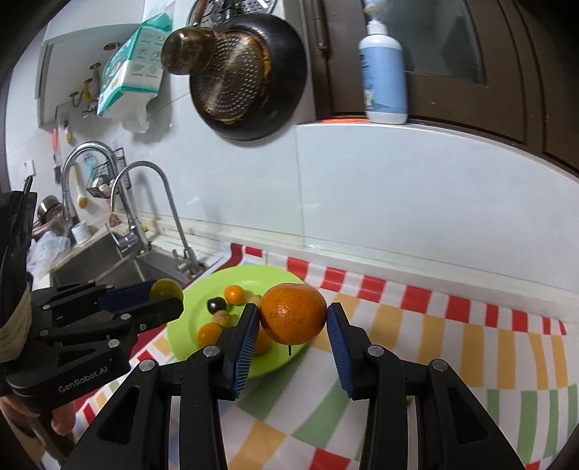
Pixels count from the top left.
Question: How distant is the plate at (250, 276) from the spot at (187, 277)? Give it in mm.
Answer: About 164 millimetres.

Question: whether the spot at (232, 126) is farther from the viewer than the plate at (250, 276)
(yes/no)
Answer: No.

Question: Would the spot at (189, 285) be farther from the viewpoint than the spot at (439, 357)? (yes/no)
Answer: Yes.

Question: In three-dimensional space, how far apart are the spot at (362, 165) and the spot at (232, 126)? Give it in mm.
Answer: About 199 millimetres.

Question: Depth check: is the spot at (187, 277) in front of the spot at (258, 156) from the camera's point of view? (yes/no)
Answer: No.

